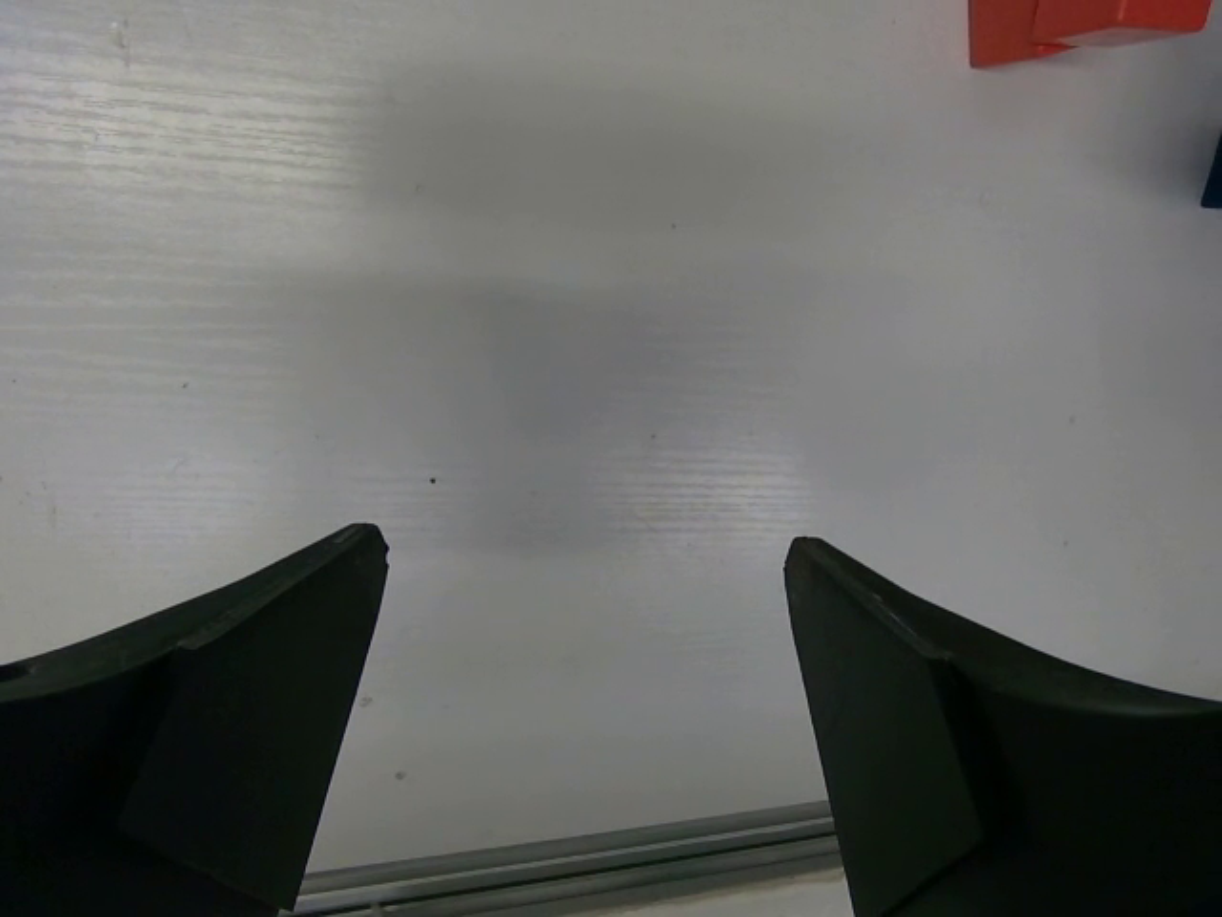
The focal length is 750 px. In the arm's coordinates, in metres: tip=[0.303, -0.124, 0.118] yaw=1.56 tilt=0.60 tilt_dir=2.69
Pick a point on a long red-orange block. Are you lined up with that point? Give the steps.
Long red-orange block: at (1012, 29)
Where the gripper would land if lowered straight down: (502, 409)
Gap right in the picture ≈ 0.157 m
Gap up in the picture ≈ 0.117 m
Picture right, in the arm's axes = (cos(yaw), sin(yaw)) = (cos(1.56), sin(1.56)) = (0.011, 1.000)
Picture up, in the arm's axes = (-sin(yaw), cos(yaw)) = (-1.000, 0.011)
Move = gap right * picture right + gap up * picture up = 0.157 * (0.011, 1.000) + 0.117 * (-1.000, 0.011) = (-0.115, 0.158) m
Goal = tip + move = (0.303, -0.124) + (-0.115, 0.158) = (0.188, 0.034) m
Length of the move = sqrt((-0.115)^2 + 0.158^2) = 0.195 m
Lined up (within 0.02 m)? 0.195 >= 0.02, so no
